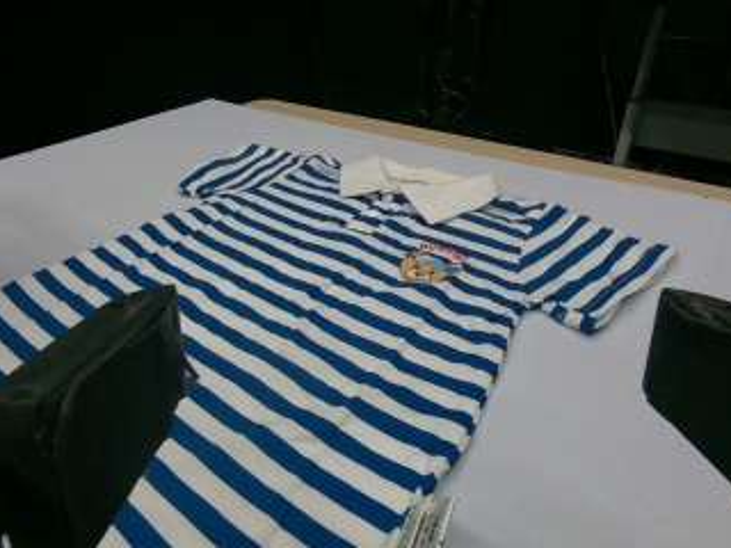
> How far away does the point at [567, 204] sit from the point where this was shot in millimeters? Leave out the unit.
391
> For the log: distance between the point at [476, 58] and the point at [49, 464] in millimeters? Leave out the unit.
1994
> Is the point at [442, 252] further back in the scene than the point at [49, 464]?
yes
